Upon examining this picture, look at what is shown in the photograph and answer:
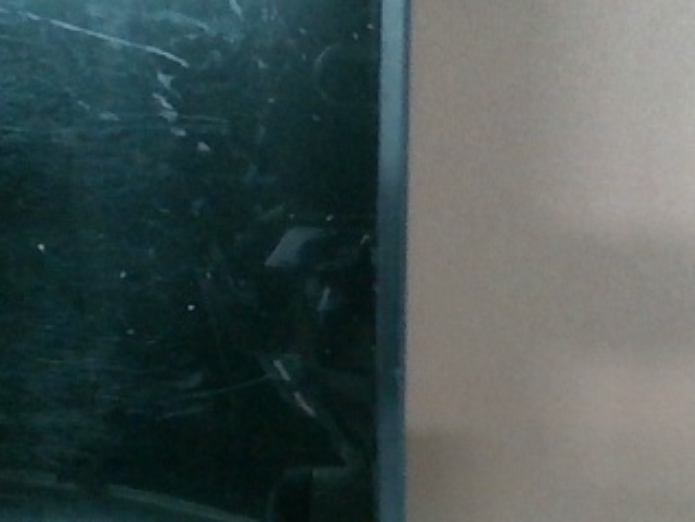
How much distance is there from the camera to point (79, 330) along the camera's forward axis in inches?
9.12

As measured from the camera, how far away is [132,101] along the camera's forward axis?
0.711 feet

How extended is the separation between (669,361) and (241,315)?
4.40 inches

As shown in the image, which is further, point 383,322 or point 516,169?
point 516,169

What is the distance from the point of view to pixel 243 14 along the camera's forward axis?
20.8cm

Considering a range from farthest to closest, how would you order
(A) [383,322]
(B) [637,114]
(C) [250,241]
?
(C) [250,241] > (B) [637,114] > (A) [383,322]

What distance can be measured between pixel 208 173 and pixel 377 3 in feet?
0.19

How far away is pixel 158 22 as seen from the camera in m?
0.21

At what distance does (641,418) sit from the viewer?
215 mm

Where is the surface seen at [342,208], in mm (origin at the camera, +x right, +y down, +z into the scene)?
(-1, -13, 214)

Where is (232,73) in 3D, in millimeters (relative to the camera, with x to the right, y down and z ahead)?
(-27, -45, 211)

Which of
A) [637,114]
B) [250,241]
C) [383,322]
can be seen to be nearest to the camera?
[383,322]

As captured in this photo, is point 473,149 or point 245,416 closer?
point 473,149

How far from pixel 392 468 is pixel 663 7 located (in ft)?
0.41

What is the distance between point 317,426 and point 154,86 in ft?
0.31

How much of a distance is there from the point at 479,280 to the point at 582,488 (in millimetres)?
64

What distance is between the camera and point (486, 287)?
214 mm

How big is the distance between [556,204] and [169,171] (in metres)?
0.10

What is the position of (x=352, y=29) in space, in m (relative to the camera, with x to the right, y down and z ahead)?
(0.002, -0.055, 0.204)

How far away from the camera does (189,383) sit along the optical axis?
230 millimetres

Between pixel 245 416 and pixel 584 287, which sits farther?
pixel 245 416

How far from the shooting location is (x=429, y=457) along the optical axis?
225 millimetres

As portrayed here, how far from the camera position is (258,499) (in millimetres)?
234
